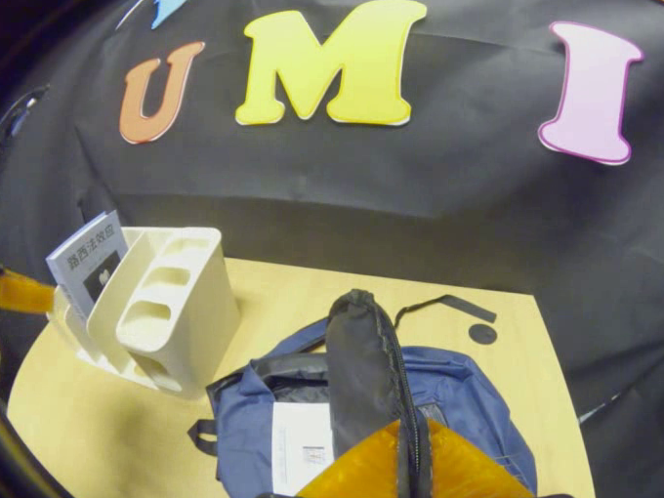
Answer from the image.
### Give the depth of the point at (183, 156) relative to the camera. In inches, please. A rough figure will do.
28 in.

### please estimate depth for the point at (657, 141)
In inches, please. A rough figure will do.
13 in.

### Does the point at (214, 176) lie beyond 14 in of the camera?
Yes.

